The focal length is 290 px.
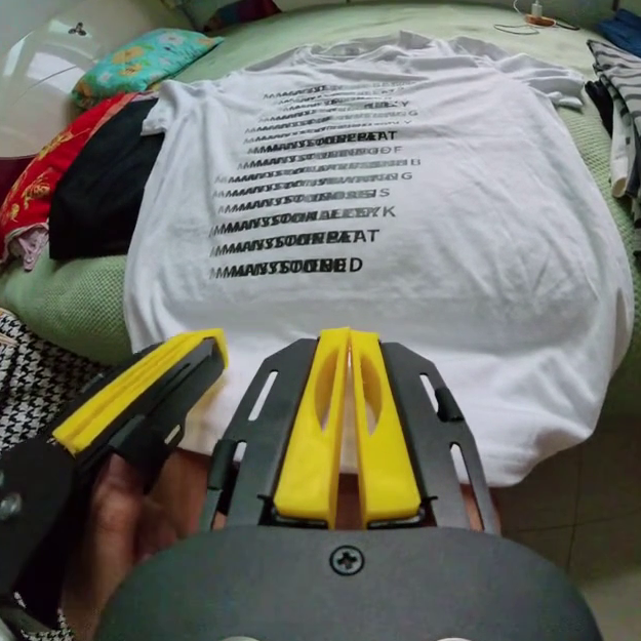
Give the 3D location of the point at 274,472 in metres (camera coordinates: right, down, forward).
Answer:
(-0.012, 0.037, 0.065)

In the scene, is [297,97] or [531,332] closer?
[531,332]

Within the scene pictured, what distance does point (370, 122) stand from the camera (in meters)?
0.291

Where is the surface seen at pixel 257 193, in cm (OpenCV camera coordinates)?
(-6.8, -13.4, 28.9)

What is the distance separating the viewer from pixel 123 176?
347mm

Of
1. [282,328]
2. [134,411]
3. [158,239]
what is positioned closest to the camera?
[134,411]

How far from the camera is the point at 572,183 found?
0.182 metres

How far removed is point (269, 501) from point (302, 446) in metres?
0.017

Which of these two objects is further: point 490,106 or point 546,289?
point 490,106

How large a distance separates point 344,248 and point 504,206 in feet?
0.467

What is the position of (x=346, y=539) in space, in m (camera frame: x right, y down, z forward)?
(0.004, 0.041, 0.044)

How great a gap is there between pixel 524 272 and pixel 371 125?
9.35 inches

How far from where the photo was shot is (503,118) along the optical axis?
0.785 ft

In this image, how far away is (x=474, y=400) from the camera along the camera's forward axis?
6.76 inches

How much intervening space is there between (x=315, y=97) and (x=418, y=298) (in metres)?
0.343

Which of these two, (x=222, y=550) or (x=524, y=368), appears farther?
(x=524, y=368)

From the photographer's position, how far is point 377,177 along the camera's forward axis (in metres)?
0.251

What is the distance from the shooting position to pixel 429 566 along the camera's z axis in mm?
37

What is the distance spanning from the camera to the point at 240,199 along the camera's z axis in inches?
11.58

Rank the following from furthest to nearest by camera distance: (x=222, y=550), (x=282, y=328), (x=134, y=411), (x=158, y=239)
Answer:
(x=158, y=239), (x=282, y=328), (x=134, y=411), (x=222, y=550)

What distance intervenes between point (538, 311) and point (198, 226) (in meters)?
0.336

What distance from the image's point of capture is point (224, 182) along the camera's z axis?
0.313 meters

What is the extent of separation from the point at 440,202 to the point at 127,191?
401mm
